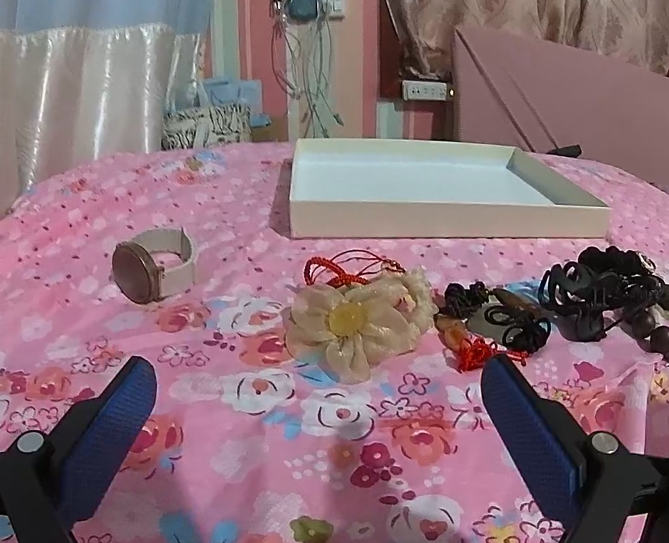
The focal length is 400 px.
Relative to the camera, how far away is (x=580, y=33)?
1050 mm

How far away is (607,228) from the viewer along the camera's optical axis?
1.128 feet

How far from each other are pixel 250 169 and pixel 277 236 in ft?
0.659

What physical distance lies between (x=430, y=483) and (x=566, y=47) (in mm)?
1477

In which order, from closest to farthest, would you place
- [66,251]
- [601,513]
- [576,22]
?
[601,513] < [66,251] < [576,22]

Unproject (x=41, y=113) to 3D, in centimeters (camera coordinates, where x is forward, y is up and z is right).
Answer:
(43.8, 23.3, -43.9)

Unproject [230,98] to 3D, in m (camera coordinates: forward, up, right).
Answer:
(1.086, 0.519, -0.311)

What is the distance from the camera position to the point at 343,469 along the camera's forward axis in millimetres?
148

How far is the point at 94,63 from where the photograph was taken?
20.99 inches

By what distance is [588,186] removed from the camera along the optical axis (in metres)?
0.466

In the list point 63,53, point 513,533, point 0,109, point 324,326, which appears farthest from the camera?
point 63,53

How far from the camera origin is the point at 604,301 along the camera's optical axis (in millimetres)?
214

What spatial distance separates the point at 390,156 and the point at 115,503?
0.512 meters

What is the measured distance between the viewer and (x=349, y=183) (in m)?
0.456

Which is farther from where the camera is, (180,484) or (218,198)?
(218,198)

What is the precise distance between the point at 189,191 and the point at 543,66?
4.053ft

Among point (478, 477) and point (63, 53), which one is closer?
point (478, 477)

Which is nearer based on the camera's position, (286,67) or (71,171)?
(71,171)

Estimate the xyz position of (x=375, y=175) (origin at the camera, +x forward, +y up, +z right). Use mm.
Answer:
(483, 119, 52)

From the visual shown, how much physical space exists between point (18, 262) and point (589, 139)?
1.544 m

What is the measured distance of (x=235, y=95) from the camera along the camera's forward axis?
108.9 cm

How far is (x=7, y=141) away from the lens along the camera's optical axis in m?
0.360

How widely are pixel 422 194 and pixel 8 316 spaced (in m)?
0.415
